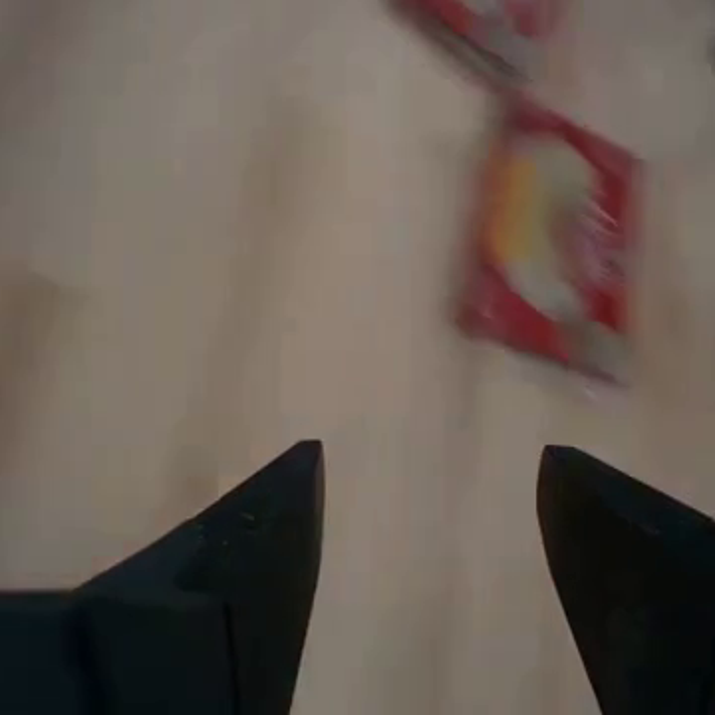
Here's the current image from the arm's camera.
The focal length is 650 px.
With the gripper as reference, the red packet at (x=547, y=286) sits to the right.
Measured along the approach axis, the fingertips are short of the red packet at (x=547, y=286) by 25.5 centimeters.
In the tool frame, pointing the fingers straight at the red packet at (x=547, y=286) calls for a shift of 8.1 centimeters right and 2.7 centimeters down.
